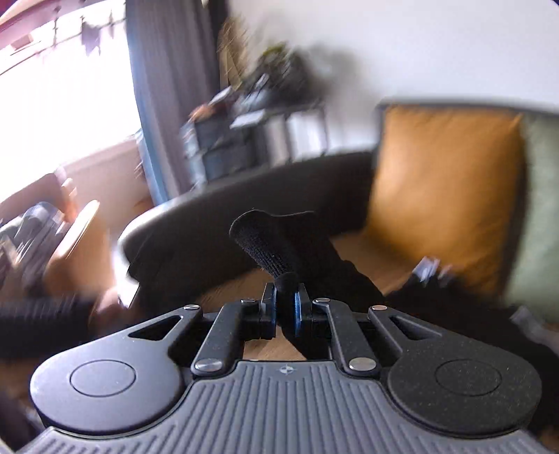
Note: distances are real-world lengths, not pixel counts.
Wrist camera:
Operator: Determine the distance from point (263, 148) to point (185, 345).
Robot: Roughly 1.675 meters.
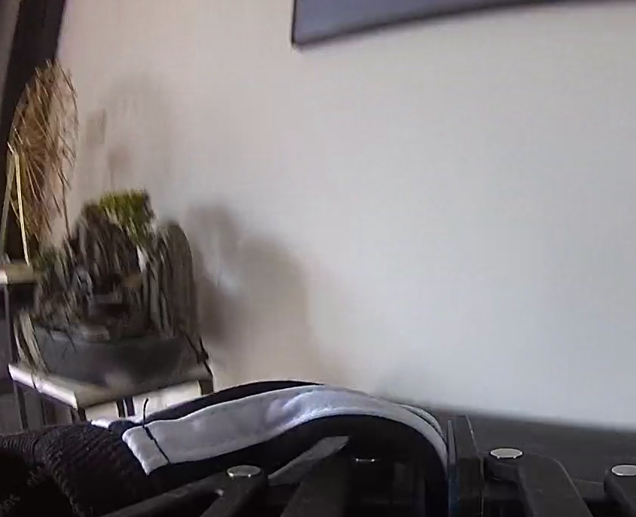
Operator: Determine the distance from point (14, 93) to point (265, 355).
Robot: Roughly 1.288 meters.
